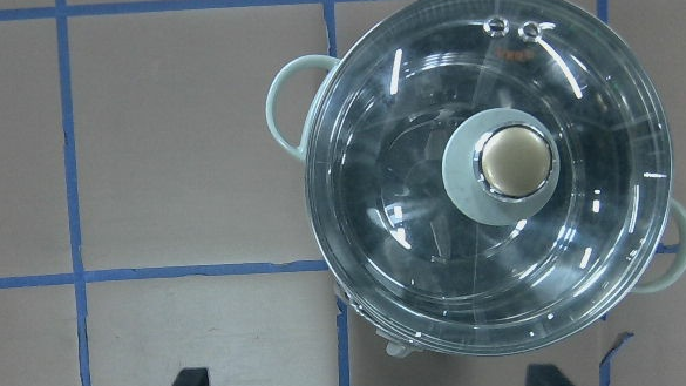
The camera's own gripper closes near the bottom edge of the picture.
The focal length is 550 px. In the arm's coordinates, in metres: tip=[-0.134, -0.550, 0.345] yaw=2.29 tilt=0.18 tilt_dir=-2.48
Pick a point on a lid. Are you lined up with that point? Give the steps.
Lid: at (490, 154)
Spot straight below the gripper: (349, 300)
Gap right in the picture ≈ 0.077 m
Gap up in the picture ≈ 0.087 m
Picture right, in the arm's axes = (cos(yaw), sin(yaw)) = (cos(2.29), sin(2.29)) = (-0.659, 0.752)
Picture up, in the arm's axes = (-sin(yaw), cos(yaw)) = (-0.752, -0.659)
Move = gap right × picture right + gap up × picture up = 0.077 × (-0.659, 0.752) + 0.087 × (-0.752, -0.659) = (-0.116, 0.001) m
Target = tip + move = (-0.134, -0.550) + (-0.116, 0.001) = (-0.250, -0.549) m
Length of the move = √((-0.116)² + 0.001²) = 0.116 m
Lined up (within 0.02 m)? 0.116 ≥ 0.02, so no
